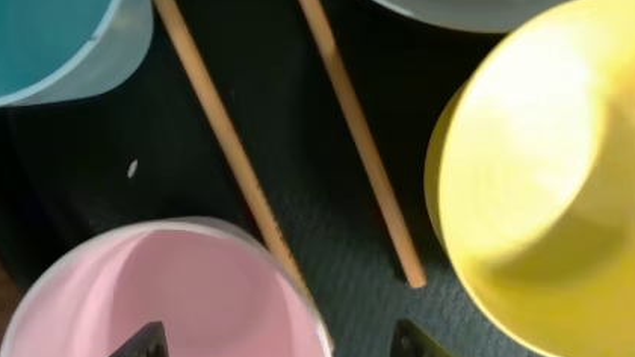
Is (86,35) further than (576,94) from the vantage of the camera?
No

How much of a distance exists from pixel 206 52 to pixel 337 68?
5.2 centimetres

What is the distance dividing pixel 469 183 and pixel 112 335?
0.471ft

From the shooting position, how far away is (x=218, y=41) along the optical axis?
190mm

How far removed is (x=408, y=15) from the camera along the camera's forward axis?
0.19 metres

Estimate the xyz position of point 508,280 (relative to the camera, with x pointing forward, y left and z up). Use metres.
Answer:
(0.200, -0.076, -0.041)

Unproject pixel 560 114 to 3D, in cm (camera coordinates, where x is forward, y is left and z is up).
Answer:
(20.8, -9.9, 2.7)

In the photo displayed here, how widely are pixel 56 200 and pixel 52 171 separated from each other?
1.1 centimetres

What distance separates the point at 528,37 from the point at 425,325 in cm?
11.9

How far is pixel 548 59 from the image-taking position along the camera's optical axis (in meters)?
0.19

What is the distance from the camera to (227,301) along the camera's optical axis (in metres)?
0.17

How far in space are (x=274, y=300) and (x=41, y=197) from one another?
102 mm

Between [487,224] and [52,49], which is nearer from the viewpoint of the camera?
[52,49]

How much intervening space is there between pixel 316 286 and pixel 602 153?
13.1 cm

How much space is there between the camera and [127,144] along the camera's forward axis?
0.19 meters

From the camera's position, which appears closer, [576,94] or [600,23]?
[600,23]

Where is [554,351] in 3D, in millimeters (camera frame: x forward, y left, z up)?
(160, -75, -55)

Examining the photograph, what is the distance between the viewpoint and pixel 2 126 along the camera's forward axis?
7.02 inches

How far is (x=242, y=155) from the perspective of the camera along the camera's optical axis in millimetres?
190

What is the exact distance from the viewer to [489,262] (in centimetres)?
20.3

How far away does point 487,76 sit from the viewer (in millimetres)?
170
